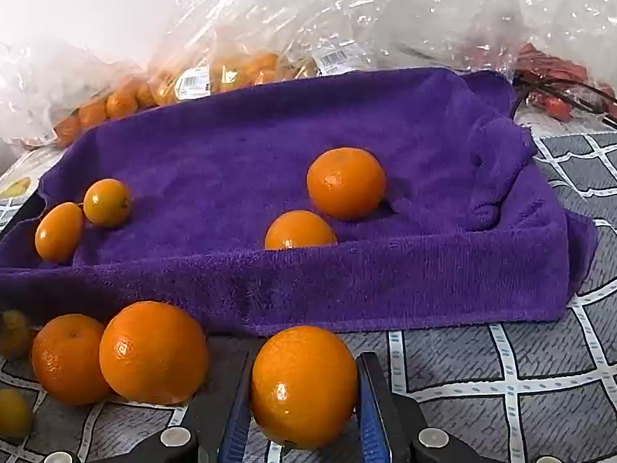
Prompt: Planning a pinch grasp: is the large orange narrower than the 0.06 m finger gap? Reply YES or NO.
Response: YES.

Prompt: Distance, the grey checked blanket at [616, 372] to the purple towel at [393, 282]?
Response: Just about 0.099 m.

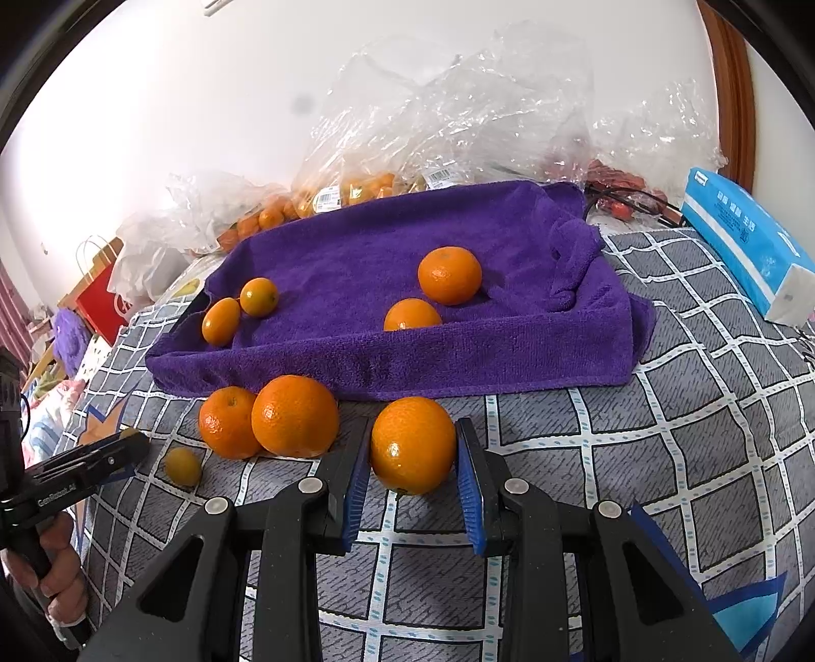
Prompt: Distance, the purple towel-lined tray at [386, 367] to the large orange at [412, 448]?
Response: Just about 0.060 m.

